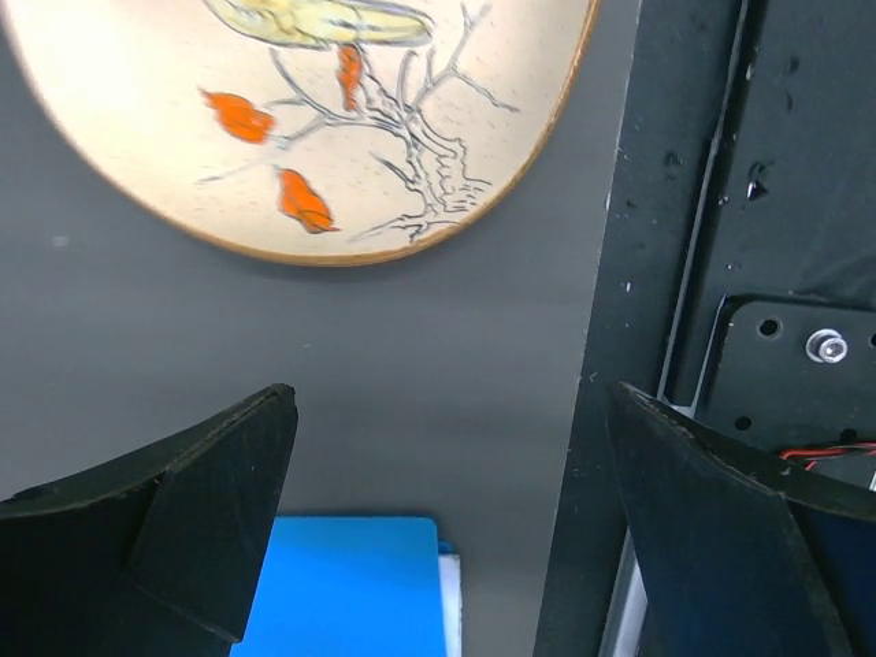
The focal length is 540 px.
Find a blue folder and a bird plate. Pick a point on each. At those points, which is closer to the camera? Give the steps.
Blue folder: pixel (348, 585), depth ≈ 25.8 cm
Bird plate: pixel (293, 130), depth ≈ 19.5 cm
Compare the depths: 19.5 < 25.8
Answer: bird plate
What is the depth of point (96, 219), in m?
0.222
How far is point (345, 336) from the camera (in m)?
0.227
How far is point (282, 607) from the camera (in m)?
0.264
